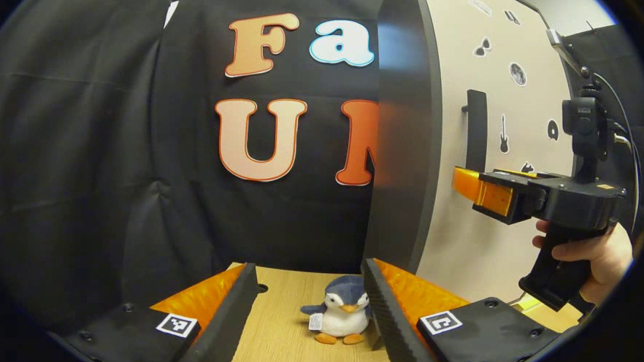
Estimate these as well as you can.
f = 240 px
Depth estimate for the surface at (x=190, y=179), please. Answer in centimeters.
79.1

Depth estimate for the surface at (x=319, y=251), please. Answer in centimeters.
82.6

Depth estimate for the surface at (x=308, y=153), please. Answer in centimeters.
75.2

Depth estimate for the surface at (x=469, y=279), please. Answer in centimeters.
31.7

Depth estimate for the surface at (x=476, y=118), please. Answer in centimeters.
25.1

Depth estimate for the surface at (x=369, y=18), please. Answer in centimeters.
68.8

